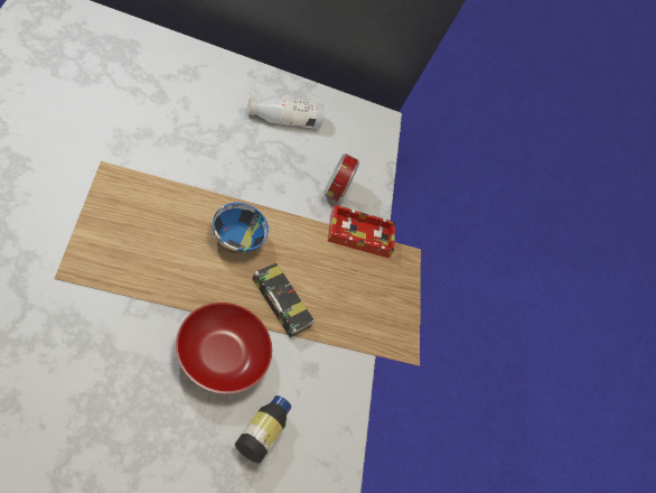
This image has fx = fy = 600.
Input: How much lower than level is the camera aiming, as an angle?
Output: 52 deg
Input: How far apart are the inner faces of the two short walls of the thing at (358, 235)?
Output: 4.2 in
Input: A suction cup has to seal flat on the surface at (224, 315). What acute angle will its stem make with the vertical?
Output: 44 deg
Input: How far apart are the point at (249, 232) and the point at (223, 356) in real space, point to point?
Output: 9.2 in
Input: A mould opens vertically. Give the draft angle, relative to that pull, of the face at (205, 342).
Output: 88 deg
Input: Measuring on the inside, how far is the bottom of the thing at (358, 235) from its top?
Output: 0.7 in
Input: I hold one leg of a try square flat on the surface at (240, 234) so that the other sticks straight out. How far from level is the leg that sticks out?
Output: 90 deg
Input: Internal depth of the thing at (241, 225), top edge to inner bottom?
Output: 1.5 in
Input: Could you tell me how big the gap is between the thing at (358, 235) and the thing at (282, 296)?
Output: 4.9 in
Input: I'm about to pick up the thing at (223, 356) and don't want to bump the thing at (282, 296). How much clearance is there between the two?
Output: 1.6 in
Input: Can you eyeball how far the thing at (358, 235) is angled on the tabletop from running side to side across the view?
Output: 6 deg
